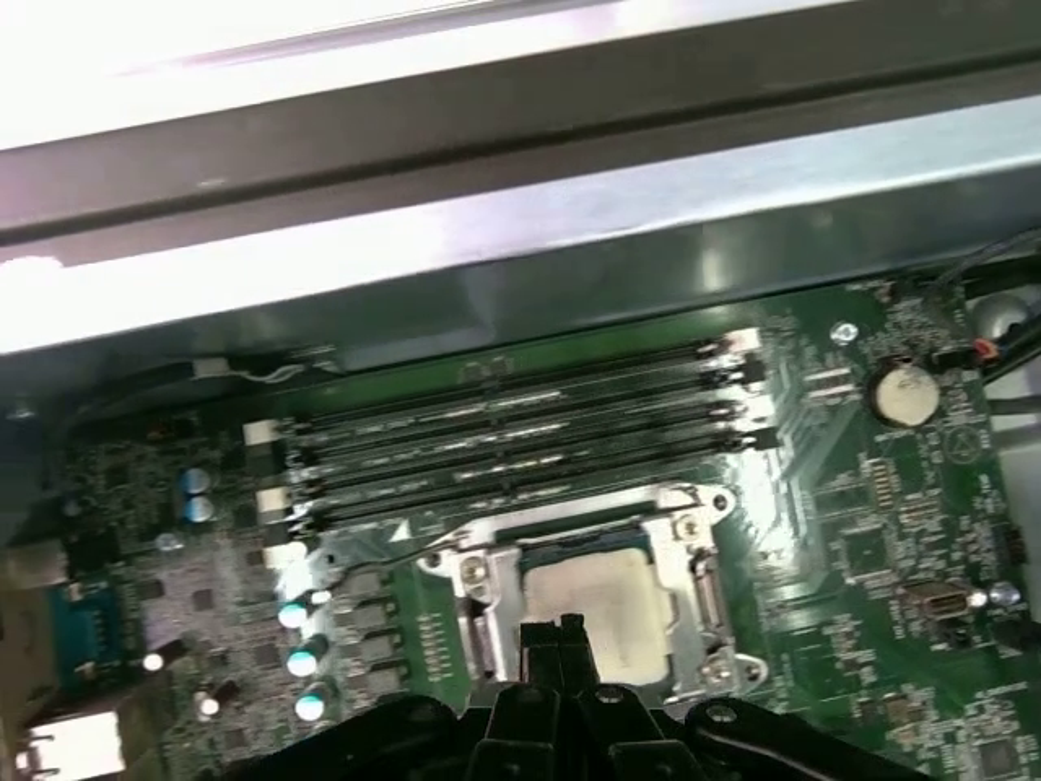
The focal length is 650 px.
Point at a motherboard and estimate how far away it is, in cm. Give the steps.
Pixel: (753, 487)
Edge pixels: (60, 530), (1017, 530)
Span in the image = 1017 - 60 = 957 px
Real span ≈ 29.9 cm
Depth = focal length · real span / span in the image = 650 · 29.9 / 957 = 20.3 cm
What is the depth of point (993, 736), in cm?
20.9
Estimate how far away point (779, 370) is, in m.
0.212
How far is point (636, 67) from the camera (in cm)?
6.0
